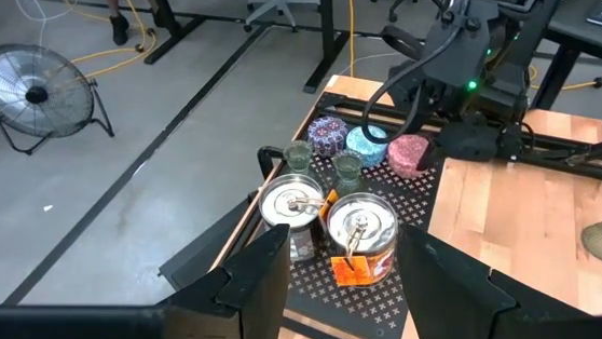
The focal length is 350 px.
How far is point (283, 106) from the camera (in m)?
2.212
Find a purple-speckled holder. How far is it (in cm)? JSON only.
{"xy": [327, 130], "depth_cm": 54.6}
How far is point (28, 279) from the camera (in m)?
1.547
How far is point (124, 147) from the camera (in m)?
2.067
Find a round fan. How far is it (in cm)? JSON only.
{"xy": [38, 93], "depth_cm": 193.7}
